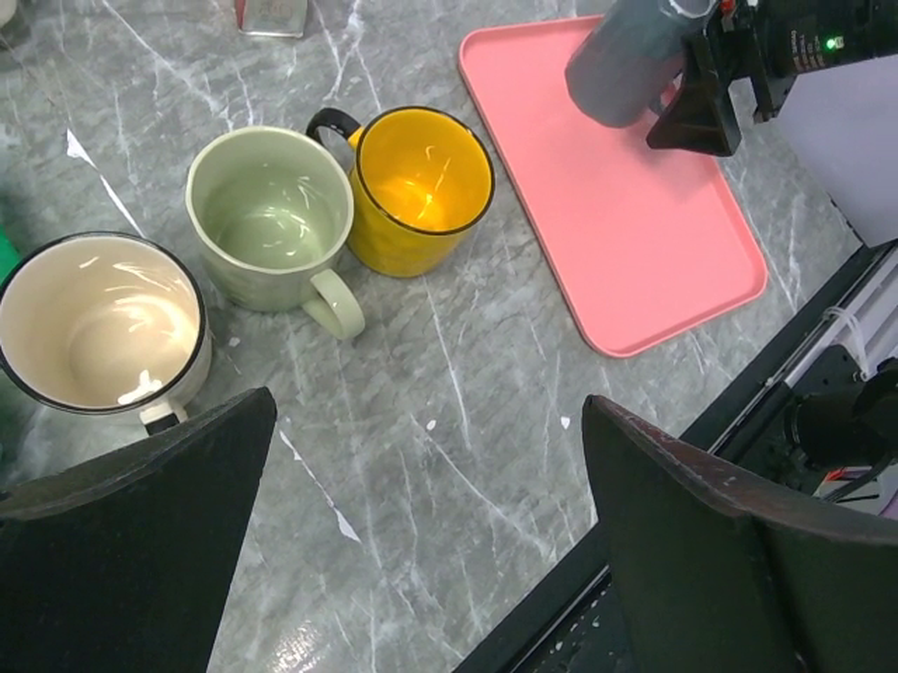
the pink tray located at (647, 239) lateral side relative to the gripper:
right
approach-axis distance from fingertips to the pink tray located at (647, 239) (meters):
0.302
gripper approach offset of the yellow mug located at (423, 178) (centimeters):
26.4
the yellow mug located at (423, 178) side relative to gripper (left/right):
left
